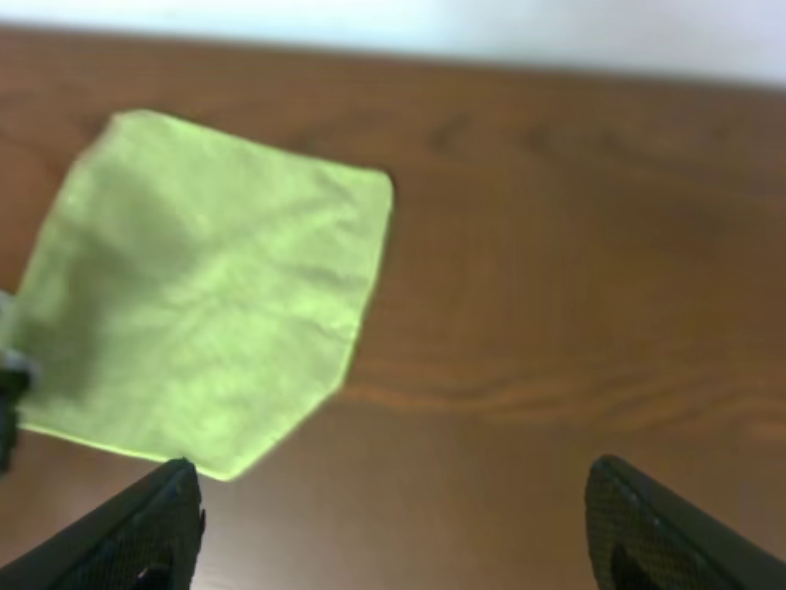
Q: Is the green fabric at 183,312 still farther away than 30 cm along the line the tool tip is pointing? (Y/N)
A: Y.
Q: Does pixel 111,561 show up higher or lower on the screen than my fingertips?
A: Lower.
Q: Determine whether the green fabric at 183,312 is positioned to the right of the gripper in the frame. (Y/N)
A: N.
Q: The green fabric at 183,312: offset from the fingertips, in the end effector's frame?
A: Left by 18.2 cm / down by 14.0 cm / forward by 36.0 cm.
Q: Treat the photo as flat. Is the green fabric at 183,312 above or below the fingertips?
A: Above.
